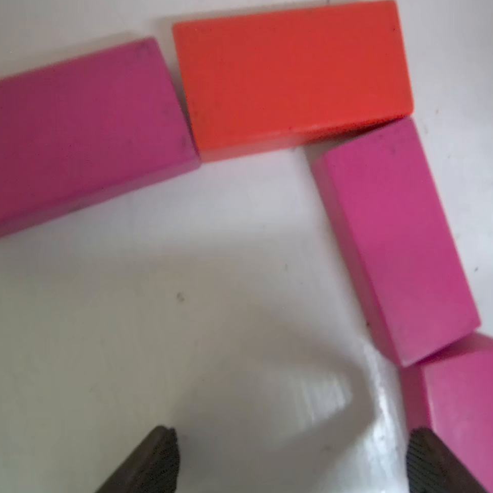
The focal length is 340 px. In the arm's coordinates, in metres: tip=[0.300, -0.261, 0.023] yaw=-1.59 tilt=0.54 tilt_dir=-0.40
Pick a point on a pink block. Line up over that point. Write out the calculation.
Pink block: pixel (467, 424)
Going straight down, the gripper lands at: (289, 429)
Gap right in the image ≈ 0.050 m
Gap up in the image ≈ 0.003 m
Image right, in the arm's axes = (cos(yaw), sin(yaw)) = (cos(-1.59), sin(-1.59)) = (-0.019, -1.000)
Image up, in the arm's axes = (-sin(yaw), cos(yaw)) = (1.000, -0.019)
Move = gap right × image right + gap up × image up = 0.050 × (-0.019, -1.000) + 0.003 × (1.000, -0.019) = (0.002, -0.050) m
Goal = tip + move = (0.300, -0.261) + (0.002, -0.050) = (0.302, -0.311) m
Distance to move = √(0.002² + (-0.050)²) = 0.050 m
Lined up to begin with (within 0.02 m)? 0.050 ≥ 0.02, so no
